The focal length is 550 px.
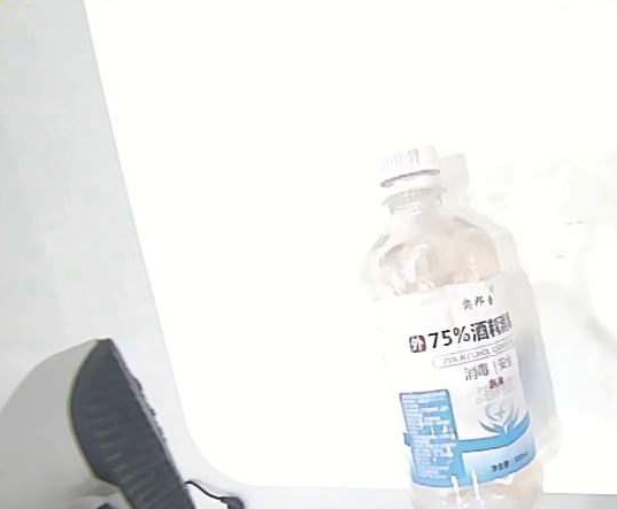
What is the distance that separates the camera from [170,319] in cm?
39.5

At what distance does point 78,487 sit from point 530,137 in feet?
0.792

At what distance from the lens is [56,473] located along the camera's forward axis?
0.094m

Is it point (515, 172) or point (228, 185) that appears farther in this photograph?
point (228, 185)

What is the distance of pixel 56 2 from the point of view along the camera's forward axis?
1336mm

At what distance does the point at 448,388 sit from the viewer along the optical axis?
0.752 feet

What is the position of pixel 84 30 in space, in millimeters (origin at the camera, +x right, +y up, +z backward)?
(-455, 454, -1307)

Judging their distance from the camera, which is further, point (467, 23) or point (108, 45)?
point (108, 45)

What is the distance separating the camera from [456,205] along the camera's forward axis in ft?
0.927

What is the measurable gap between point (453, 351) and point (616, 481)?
0.122 meters

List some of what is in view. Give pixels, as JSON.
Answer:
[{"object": "clear bottle", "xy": [457, 368]}]

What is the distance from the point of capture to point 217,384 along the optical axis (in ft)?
1.242

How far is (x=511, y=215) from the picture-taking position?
268 millimetres

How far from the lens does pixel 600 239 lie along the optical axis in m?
0.247

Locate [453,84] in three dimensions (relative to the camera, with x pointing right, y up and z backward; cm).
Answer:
(7.1, 8.4, -28.0)

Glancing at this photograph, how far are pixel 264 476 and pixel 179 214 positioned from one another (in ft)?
0.594

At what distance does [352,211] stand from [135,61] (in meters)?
0.175

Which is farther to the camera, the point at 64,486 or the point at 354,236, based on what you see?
the point at 354,236
